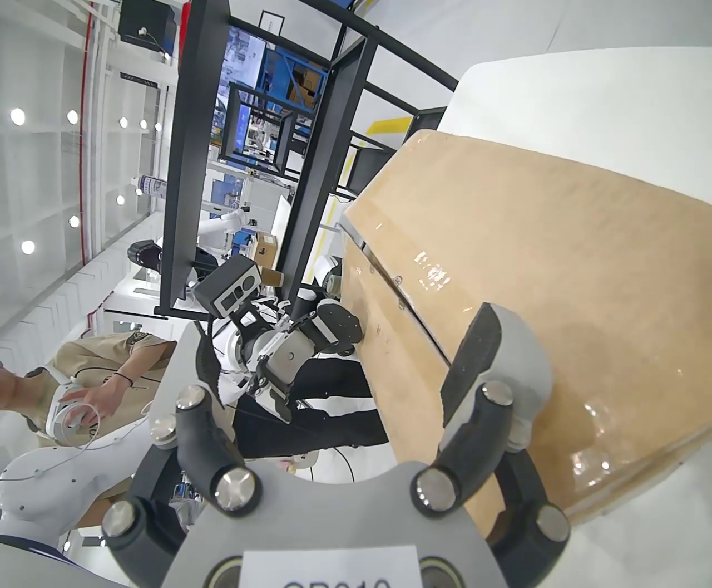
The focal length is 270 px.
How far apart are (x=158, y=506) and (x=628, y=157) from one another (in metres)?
0.404

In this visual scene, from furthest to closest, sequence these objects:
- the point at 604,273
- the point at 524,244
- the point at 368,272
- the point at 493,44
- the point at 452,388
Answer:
the point at 493,44 > the point at 368,272 > the point at 524,244 > the point at 604,273 > the point at 452,388

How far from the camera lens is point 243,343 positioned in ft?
1.117

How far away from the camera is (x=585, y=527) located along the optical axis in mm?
219

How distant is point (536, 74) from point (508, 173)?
12.49 inches

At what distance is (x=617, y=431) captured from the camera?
9.3 cm

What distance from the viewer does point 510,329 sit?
3.18 inches

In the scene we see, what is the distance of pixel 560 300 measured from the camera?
129 mm

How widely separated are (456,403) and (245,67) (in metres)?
3.621

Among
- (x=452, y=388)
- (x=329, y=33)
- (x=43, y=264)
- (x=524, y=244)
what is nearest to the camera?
(x=452, y=388)

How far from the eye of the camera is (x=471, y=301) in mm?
171

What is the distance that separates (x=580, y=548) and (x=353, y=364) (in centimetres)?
80.4

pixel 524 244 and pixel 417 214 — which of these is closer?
pixel 524 244

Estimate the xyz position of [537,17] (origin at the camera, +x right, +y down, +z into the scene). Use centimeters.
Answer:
(78.5, -110.1, 95.8)

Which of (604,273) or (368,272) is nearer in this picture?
(604,273)

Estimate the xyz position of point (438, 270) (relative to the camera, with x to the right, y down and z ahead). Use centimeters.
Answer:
(6.8, -1.3, 19.7)

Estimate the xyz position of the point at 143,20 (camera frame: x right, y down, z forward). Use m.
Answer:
(-1.814, -2.442, 2.196)

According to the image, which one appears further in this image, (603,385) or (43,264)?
(43,264)

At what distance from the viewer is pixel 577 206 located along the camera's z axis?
0.430 ft

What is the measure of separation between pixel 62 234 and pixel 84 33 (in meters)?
2.948

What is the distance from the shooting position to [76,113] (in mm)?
3669

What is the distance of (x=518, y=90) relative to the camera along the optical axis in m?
0.365

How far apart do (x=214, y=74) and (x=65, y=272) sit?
5310 millimetres
